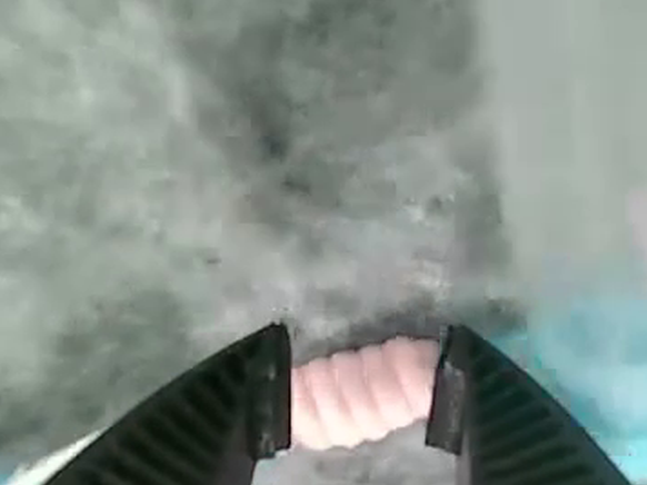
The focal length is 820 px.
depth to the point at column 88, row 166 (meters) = 0.12
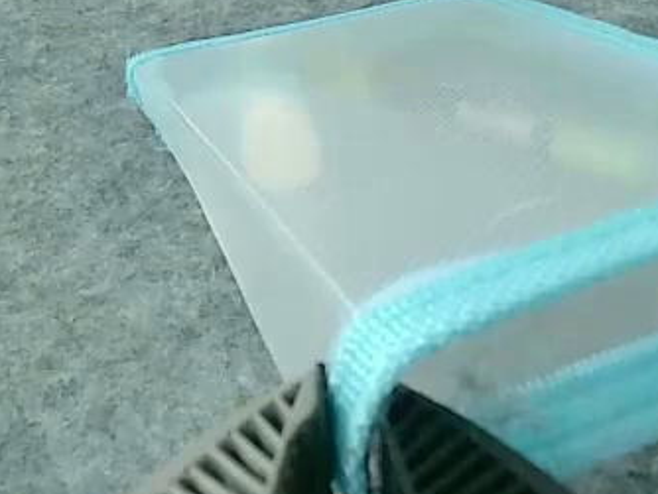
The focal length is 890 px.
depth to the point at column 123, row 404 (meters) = 0.24
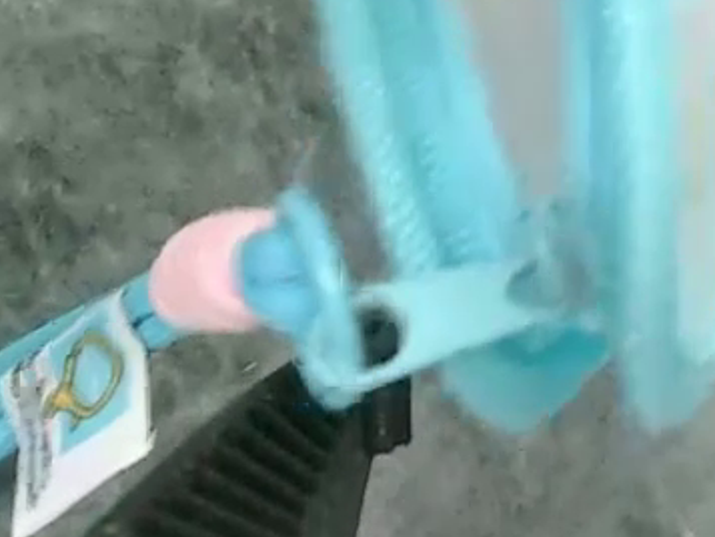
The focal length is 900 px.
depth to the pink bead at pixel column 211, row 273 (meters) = 0.10
